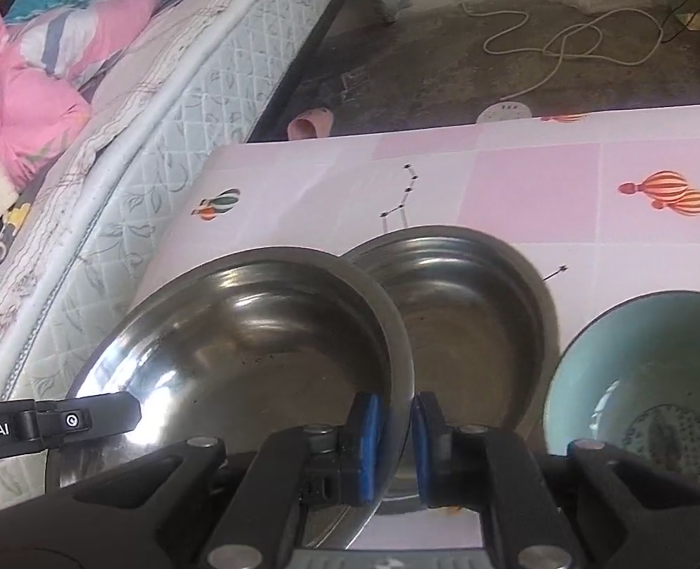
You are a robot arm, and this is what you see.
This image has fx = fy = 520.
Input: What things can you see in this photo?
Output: Metal bowls, a teal bowl, a table, a mattress, bedding, a white cable and a gripper.
Input: So which is further, pixel [80, 94] or pixel [325, 472]?
Output: pixel [80, 94]
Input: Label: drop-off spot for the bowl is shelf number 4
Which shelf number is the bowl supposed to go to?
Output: The bowl should go to shelf number 4.
Input: whats closer to the camera the large steel bowl @ [242, 345] or pixel [199, 253]
Output: large steel bowl @ [242, 345]
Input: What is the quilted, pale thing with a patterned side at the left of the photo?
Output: It is a mattress.
Input: Answer this for the image: the smaller teal bowl @ [675, 387] closer to the camera than the bed @ [120, 74]? Yes or no?
Output: Yes
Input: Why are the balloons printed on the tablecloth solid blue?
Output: They aren't solid blue; the printed balloons are striped, some in orange and cream.
Input: How far away does pixel [321, 72] sit from the point where this was shot in mm? Digits only.
Output: 1621
